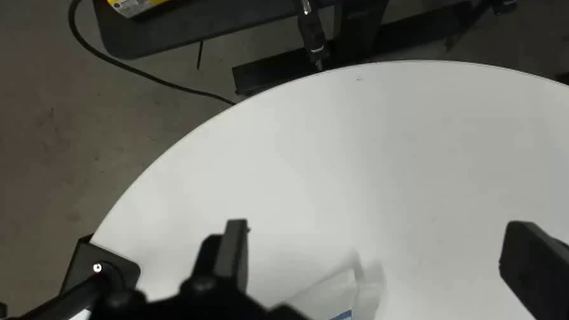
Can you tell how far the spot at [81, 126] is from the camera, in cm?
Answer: Its depth is about 141.2 cm.
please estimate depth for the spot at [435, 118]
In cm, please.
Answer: Somewhere near 52.7 cm.
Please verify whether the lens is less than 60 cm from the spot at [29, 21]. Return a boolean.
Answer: false
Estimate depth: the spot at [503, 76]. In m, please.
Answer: The camera is 0.513 m from the spot at [503, 76].
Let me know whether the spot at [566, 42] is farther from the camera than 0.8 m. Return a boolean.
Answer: true
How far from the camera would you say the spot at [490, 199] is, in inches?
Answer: Roughly 20.5 in from the viewpoint.
